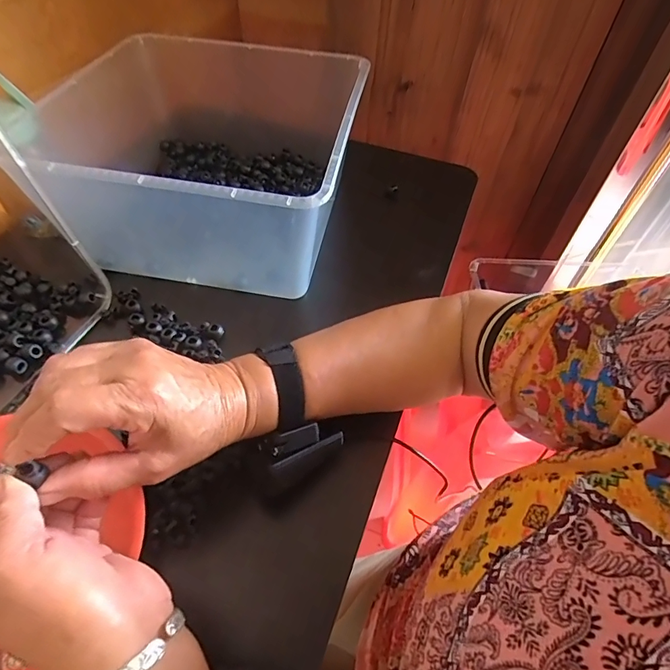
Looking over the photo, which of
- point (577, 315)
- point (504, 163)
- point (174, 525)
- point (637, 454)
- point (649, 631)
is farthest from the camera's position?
point (504, 163)

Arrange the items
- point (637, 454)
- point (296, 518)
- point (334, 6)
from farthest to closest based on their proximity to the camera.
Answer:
point (334, 6), point (296, 518), point (637, 454)

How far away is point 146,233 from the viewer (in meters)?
0.403

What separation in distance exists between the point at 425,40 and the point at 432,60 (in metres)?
0.028

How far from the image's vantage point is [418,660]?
0.910 feet

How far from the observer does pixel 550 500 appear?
0.236 m

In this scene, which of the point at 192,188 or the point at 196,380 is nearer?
the point at 196,380

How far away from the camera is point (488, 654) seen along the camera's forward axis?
0.219m

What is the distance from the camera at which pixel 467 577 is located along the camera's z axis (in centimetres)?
25.6

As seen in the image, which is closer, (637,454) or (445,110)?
(637,454)

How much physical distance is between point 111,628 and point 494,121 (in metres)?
0.759

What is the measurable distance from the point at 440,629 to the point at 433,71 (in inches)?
26.03

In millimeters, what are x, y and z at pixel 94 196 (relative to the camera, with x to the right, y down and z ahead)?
(-203, -118, 361)

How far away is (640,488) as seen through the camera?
19.3 centimetres

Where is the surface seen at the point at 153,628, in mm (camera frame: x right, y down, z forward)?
(-86, 139, 208)

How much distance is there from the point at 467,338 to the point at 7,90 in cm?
49.0

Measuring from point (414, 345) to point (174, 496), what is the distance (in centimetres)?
21.3

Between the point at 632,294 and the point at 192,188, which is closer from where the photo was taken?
the point at 632,294

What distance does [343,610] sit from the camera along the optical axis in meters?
0.460

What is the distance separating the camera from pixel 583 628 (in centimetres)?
19.0

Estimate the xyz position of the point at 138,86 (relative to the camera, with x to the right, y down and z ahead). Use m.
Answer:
(-0.246, -0.312, 0.532)

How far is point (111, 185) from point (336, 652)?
1.609 ft

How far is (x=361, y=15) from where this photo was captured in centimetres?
55.7
